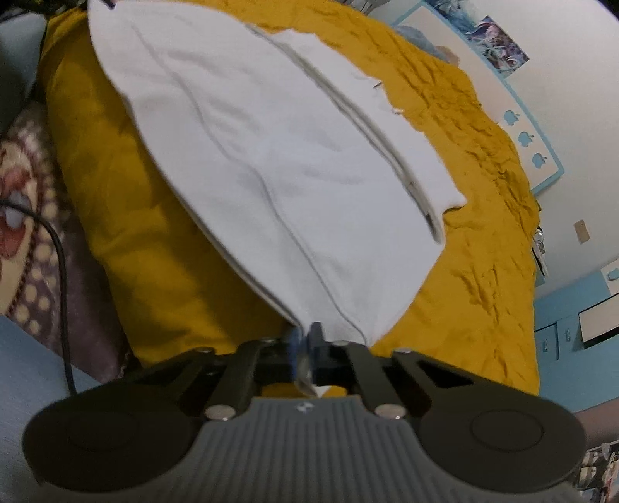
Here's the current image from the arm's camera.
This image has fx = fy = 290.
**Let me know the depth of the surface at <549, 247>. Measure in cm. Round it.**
156 centimetres

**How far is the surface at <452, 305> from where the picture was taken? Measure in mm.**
332 millimetres

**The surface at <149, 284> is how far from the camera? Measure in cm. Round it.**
16 centimetres

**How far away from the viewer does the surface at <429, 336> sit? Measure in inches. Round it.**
11 inches

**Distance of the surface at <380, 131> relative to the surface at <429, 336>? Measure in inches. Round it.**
12 inches

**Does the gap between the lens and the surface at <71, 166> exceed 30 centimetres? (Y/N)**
N

